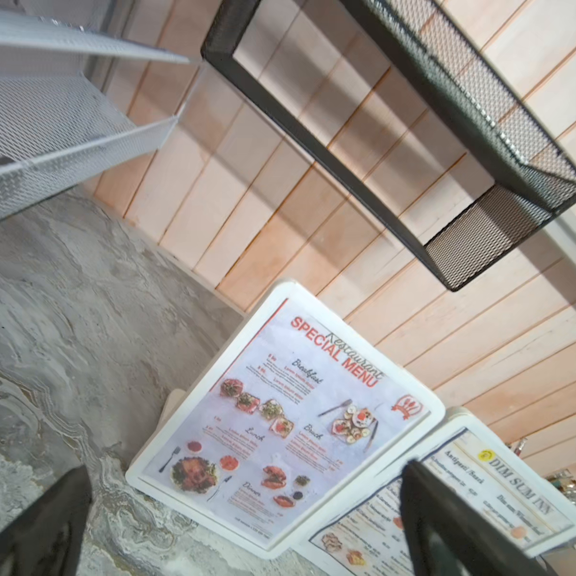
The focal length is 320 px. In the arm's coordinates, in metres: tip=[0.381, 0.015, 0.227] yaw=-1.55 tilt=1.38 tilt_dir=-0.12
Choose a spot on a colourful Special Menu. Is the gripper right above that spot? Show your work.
Colourful Special Menu: pixel (283, 424)
Where the gripper would land: below the picture
Gap right in the picture ≈ 0.108 m
Gap up in the picture ≈ 0.094 m
Picture right, in the arm's axes = (cos(yaw), sin(yaw)) = (cos(-1.55), sin(-1.55)) = (0.021, -1.000)
Picture up, in the arm's axes = (-sin(yaw), cos(yaw)) = (1.000, 0.021)
Move = gap right × picture right + gap up × picture up = 0.108 × (0.021, -1.000) + 0.094 × (1.000, 0.021) = (0.096, -0.106) m
Goal = tip + move = (0.381, 0.015) + (0.096, -0.106) = (0.477, -0.091) m
Length of the move = √(0.096² + (-0.106)²) = 0.143 m
Lined up (within 0.02 m)? 0.143 ≥ 0.02, so no
